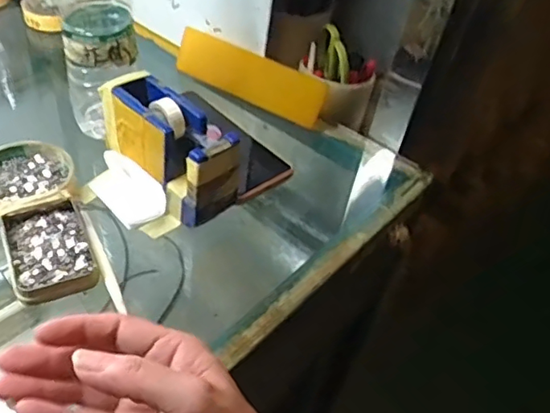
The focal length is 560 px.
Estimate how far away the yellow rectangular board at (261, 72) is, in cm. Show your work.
Edges: (178, 49), (322, 107)
True size ≈ 17.0 cm
Size in the image = √((322 − 178)² + (107 − 49)²) = 155 px
Distance from the camera = focal length × true size ÷ size in the image = 560 × 17.0 ÷ 155 = 61.4 cm
